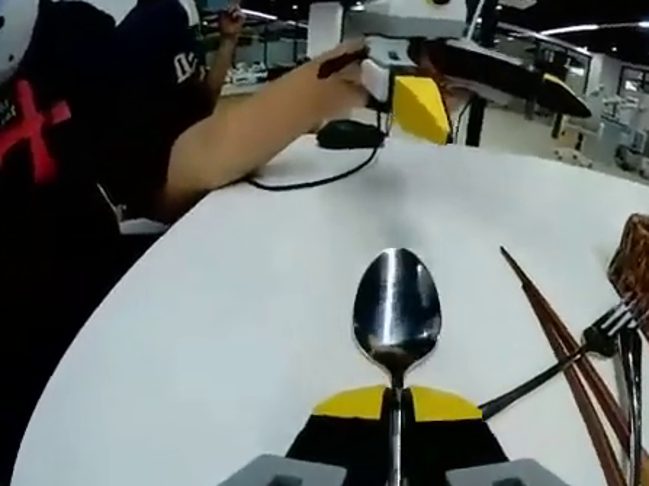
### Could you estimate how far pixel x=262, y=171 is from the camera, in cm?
roughly 35.2cm

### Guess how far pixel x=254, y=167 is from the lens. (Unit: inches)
roughly 12.7in

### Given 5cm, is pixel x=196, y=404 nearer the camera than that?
no

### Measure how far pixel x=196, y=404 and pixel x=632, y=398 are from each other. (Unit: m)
roughly 0.213m

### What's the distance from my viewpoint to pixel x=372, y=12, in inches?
roughly 7.5in

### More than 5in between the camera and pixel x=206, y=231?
yes

